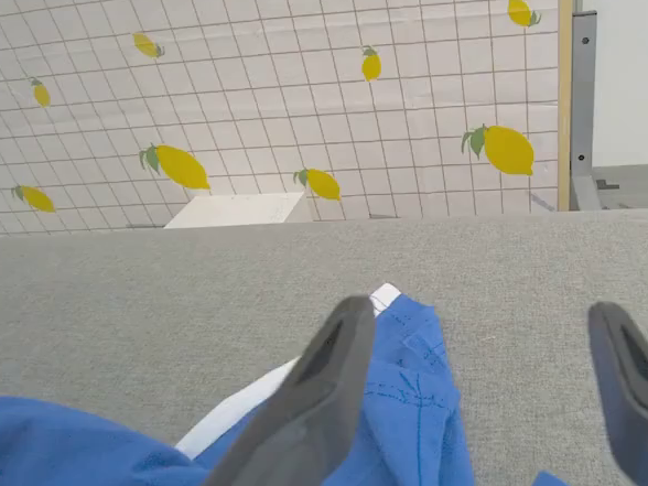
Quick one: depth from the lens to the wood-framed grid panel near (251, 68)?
92.7 cm.
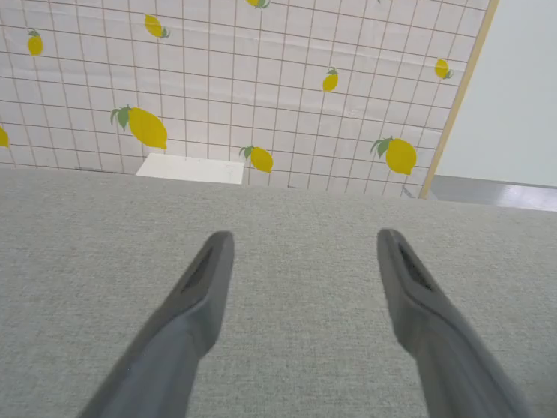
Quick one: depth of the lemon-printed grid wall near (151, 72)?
75.9 cm.
